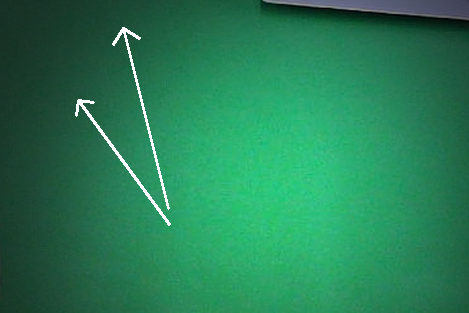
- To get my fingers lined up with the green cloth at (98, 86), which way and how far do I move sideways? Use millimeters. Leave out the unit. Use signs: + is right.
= -106
